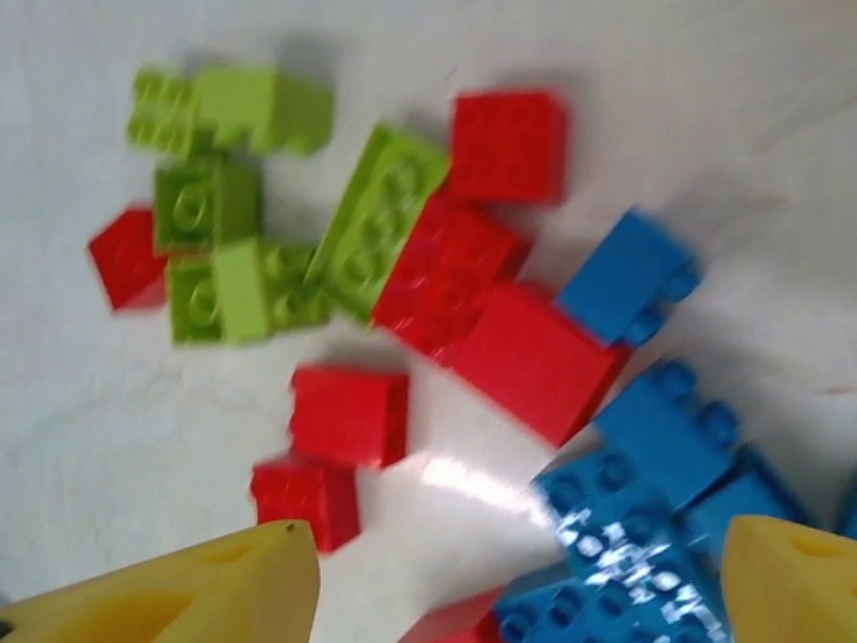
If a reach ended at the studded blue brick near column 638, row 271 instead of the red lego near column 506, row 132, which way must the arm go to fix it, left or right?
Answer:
left
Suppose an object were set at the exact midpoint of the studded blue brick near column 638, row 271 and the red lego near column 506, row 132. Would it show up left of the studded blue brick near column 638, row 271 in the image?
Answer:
yes
